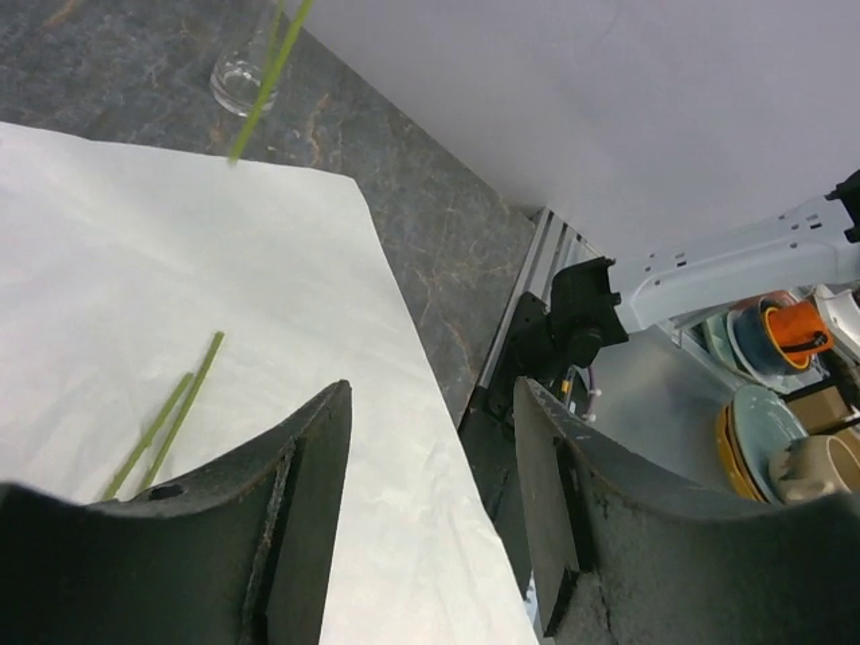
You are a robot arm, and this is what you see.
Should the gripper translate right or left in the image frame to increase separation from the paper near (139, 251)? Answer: right
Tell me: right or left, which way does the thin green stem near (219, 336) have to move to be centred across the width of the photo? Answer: right
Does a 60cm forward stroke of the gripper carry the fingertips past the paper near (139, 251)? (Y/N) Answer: Y.
